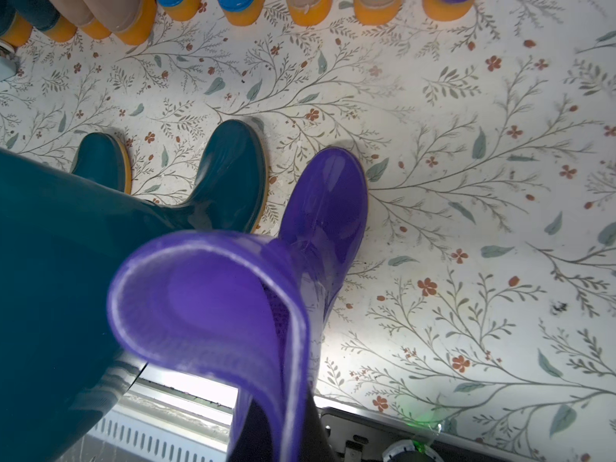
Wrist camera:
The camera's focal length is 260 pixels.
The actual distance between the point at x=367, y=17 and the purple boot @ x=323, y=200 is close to 226 millimetres.
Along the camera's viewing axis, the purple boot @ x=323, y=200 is 282 millimetres out.
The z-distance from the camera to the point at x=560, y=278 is 286 millimetres.
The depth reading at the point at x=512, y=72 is 309 millimetres.
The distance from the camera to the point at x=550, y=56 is 305 millimetres.
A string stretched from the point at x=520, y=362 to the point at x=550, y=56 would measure 307 millimetres.
